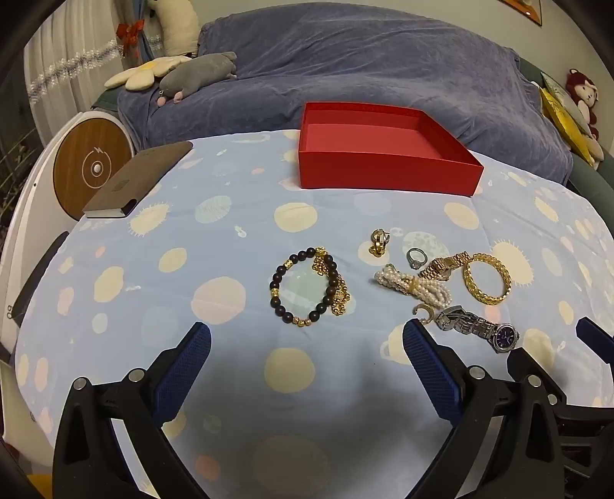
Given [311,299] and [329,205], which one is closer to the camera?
[311,299]

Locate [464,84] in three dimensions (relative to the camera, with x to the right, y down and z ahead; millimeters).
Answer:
(780, -868, 746)

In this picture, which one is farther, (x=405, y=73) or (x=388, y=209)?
(x=405, y=73)

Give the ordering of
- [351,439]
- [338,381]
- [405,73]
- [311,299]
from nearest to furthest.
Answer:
[351,439]
[338,381]
[311,299]
[405,73]

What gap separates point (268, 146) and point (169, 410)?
38.3 centimetres

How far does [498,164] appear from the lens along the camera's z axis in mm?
339

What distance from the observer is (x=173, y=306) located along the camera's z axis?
181mm

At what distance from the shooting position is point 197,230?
0.791 feet

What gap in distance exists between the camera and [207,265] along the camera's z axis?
0.687ft

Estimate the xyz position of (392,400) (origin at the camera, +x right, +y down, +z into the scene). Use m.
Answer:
(0.055, 0.095, 0.130)

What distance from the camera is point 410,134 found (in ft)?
1.287

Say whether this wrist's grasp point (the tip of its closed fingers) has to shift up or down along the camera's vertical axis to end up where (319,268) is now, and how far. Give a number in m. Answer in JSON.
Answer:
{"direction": "up", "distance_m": 0.026}

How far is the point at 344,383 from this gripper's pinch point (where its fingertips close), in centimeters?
5.5

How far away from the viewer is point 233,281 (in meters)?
0.197

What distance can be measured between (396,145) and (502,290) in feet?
0.952

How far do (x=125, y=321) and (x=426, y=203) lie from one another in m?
0.350

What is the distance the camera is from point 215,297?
0.187 metres

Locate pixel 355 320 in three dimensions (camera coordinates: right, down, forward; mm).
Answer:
(35, 46, 171)

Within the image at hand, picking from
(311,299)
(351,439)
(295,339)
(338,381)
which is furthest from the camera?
(311,299)

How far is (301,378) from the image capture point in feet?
0.475

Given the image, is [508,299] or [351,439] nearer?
[351,439]

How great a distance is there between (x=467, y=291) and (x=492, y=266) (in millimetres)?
55

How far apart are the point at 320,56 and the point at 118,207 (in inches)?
44.28

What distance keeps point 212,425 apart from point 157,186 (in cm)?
34.8

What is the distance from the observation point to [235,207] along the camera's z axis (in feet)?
0.857

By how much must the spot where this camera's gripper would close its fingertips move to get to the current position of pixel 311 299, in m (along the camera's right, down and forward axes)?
(0.002, -0.002, 0.053)

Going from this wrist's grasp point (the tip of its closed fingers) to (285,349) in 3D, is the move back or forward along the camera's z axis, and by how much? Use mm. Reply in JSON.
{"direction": "forward", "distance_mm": 28}
